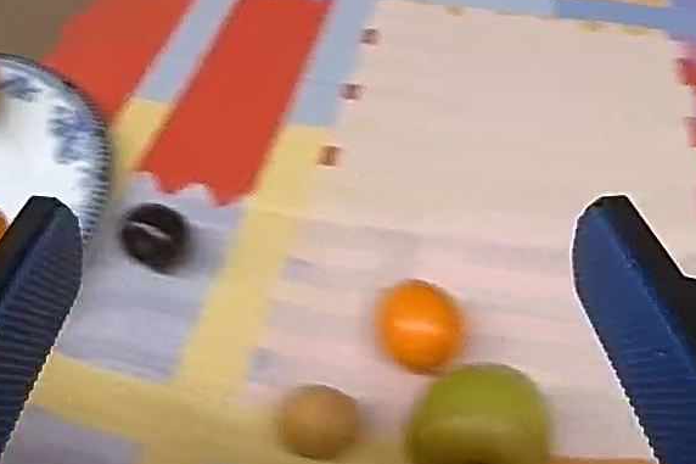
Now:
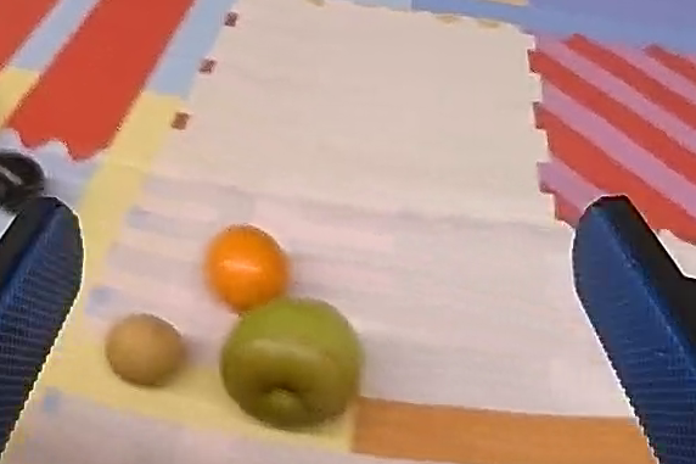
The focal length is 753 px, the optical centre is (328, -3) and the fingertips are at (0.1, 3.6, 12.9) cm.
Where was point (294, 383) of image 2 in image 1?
[487, 460]
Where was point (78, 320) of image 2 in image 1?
[236, 387]
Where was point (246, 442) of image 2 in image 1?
out of view
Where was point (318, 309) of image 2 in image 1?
[501, 372]
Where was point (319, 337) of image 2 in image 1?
[514, 410]
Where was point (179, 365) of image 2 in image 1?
[355, 435]
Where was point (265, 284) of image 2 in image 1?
[441, 342]
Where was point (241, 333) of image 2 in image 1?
[423, 402]
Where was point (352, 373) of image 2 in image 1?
[541, 437]
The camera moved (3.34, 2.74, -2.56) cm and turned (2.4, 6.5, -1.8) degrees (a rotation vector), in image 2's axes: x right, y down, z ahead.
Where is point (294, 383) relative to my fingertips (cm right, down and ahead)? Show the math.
In image 1: (487, 460)
Lens distortion: too large to triangulate
Depth ≈ 22.2 cm
Right of the camera ≈ -1.1 cm
Down from the camera ≈ 12.6 cm
From the fingertips = (right, down, depth) - fingertips = (-1.1, 12.6, 22.2) - (0.1, 3.6, 12.9) = (-1.2, 9.0, 9.3) cm
Is that point where the fingertips would close? no
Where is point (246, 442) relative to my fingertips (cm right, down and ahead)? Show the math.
In image 1: out of view, so can't triangulate
Depth ≈ 23.4 cm
Right of the camera ≈ -2.9 cm
Down from the camera ≈ 15.9 cm
From the fingertips = (right, down, depth) - fingertips = (-2.9, 15.9, 23.4) - (0.1, 3.6, 12.9) = (-3.0, 12.3, 10.5) cm
Is that point where the fingertips would close? no
